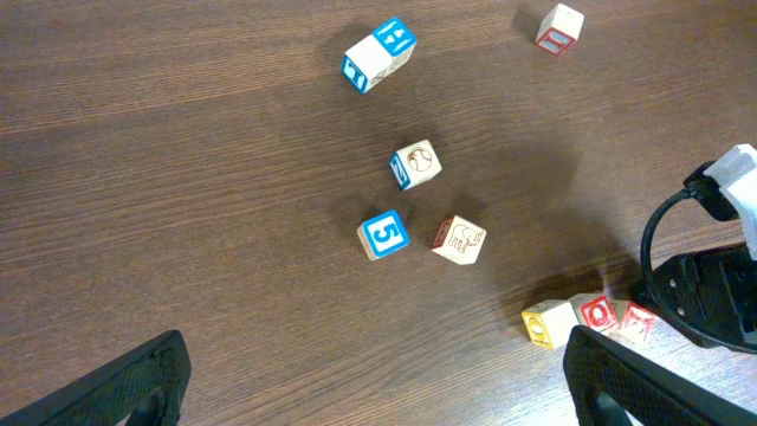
[request] If you convert top-origin pixel y to y-up coordinates using y' = height - y, which has the smaller y', the elephant cube @ (x=458, y=241) or the light-wood block @ (x=550, y=320)?
[reply] The light-wood block.
[request] If you push the light-wood block @ (x=550, y=320) toward the centre of the photo, on which side of it are you, right or left?
[reply] Right.
